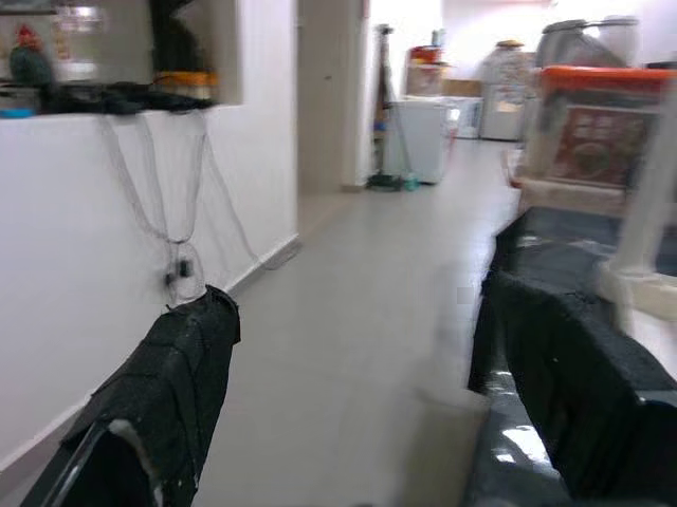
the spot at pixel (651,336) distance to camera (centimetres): 41.9
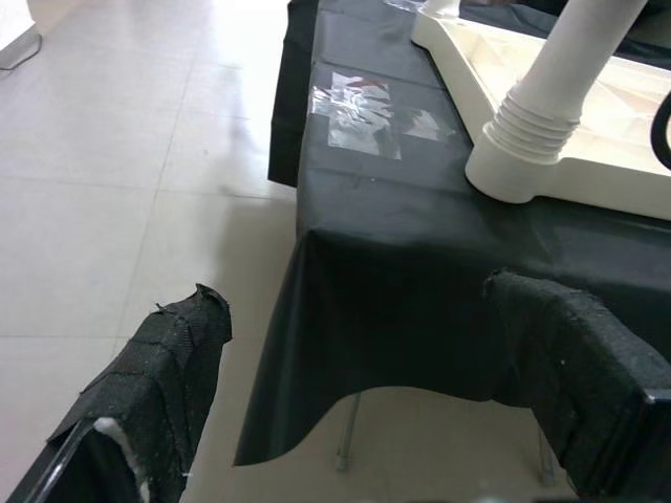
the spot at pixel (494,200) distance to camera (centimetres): 30.2
